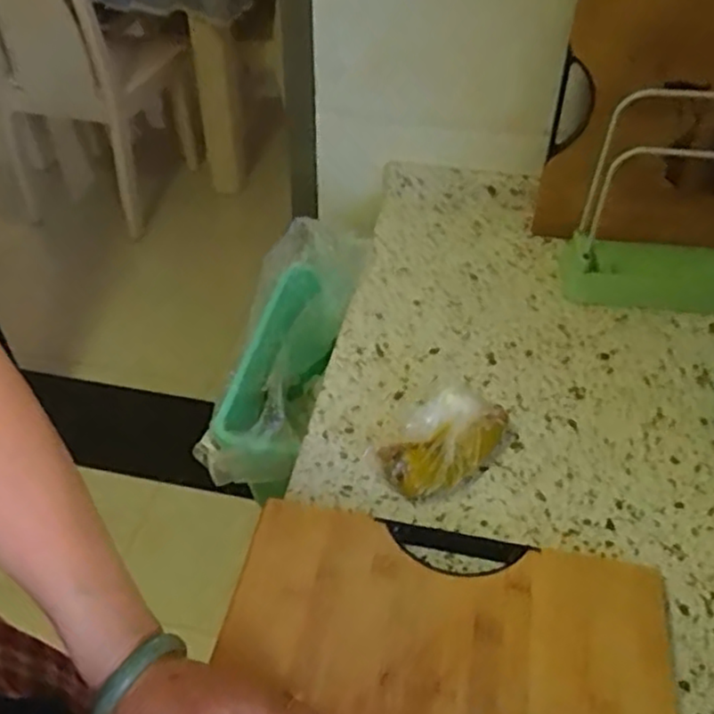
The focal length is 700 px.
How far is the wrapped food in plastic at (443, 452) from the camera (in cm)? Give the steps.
Endpoints: (488, 403), (397, 494)
Real size ≈ 10.8 cm
Size in pixels = √((488 - 397)² + (494 - 403)²) = 129 px
Distance = focal length × real size / size in pixels = 700 × 10.8 / 129 = 58.6 cm
